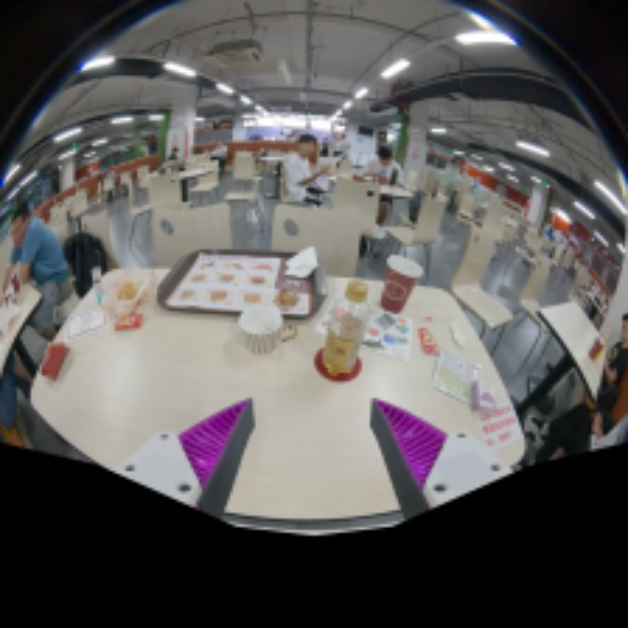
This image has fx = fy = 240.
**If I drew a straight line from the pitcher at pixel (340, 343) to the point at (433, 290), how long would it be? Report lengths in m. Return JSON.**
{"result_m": 0.498}

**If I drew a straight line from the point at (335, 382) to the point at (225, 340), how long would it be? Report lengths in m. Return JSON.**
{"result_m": 0.230}

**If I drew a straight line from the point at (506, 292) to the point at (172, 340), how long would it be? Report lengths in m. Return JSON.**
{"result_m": 3.469}

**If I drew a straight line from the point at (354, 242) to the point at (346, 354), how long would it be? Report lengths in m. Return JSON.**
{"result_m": 0.645}

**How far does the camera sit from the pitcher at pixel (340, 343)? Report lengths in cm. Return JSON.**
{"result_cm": 37.3}

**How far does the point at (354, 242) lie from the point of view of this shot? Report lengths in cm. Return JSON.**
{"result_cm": 92.5}

